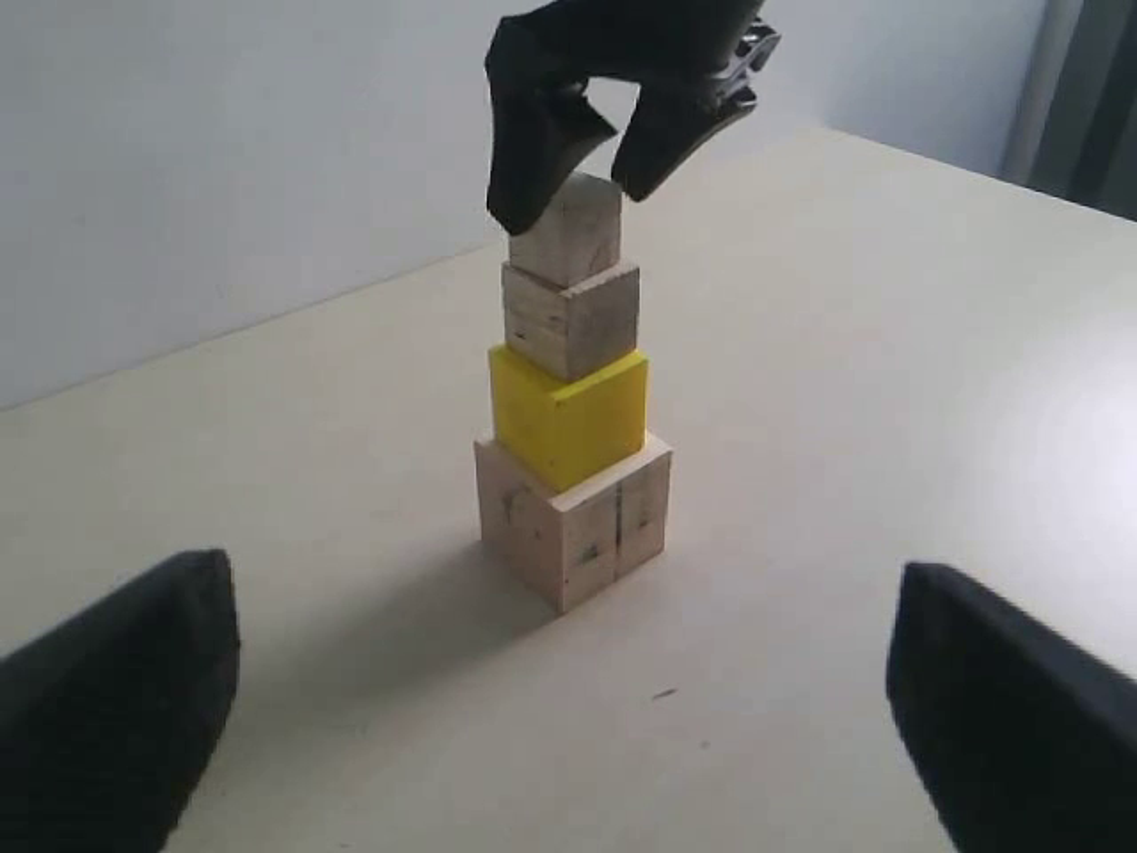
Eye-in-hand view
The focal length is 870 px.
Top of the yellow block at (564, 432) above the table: 0.136 m
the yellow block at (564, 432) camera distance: 0.430 m
